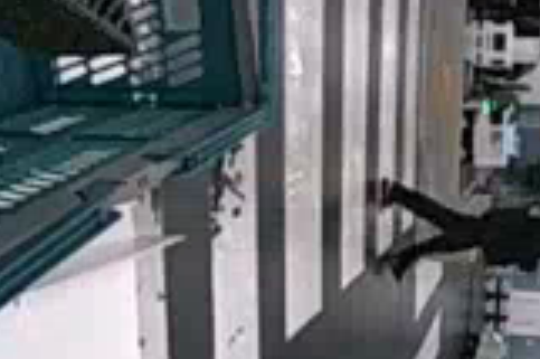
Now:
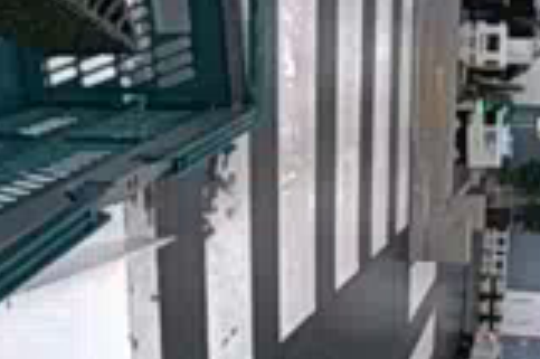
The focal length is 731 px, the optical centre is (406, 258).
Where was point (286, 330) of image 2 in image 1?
[292, 330]
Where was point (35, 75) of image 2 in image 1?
[44, 74]
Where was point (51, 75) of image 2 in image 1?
[61, 74]
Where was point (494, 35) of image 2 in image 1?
[501, 34]
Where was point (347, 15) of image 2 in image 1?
[353, 14]
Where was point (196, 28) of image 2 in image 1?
[206, 26]
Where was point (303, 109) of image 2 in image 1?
[310, 108]
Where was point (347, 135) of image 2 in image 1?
[353, 135]
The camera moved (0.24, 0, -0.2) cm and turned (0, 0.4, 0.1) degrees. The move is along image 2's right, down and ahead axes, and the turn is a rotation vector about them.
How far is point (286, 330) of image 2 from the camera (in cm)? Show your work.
In image 1: (292, 330)
Lens distortion: small
With the camera's turn undone = (292, 330) rotated by (0, -0.4, -0.1) degrees = (287, 330)
Shift in x = 287 - 286 = 1 px, too small to triangulate
Estimated depth: about 338.7 cm
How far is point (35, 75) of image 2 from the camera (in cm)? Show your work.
In image 1: (44, 74)
Lens distortion: small
With the camera's turn undone = (44, 74) rotated by (0, -0.4, -0.1) degrees = (37, 74)
Shift in x = 37 - 35 = 2 px, too small to triangulate
Estimated depth: about 46.5 cm
